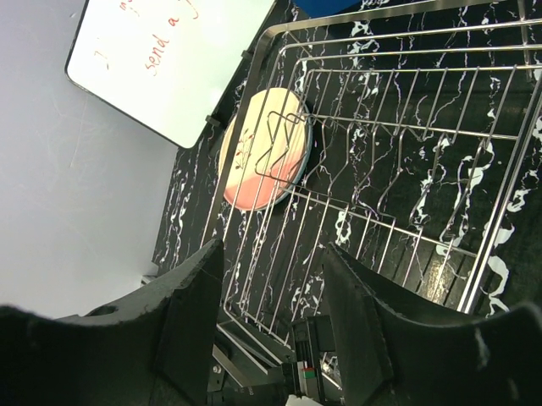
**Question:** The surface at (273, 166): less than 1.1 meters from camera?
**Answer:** Yes

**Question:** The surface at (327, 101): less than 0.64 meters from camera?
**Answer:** Yes

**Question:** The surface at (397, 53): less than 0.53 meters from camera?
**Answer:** Yes

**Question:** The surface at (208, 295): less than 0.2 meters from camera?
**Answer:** Yes

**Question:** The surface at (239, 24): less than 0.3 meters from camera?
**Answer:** No

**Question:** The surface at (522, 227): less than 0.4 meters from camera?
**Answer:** Yes

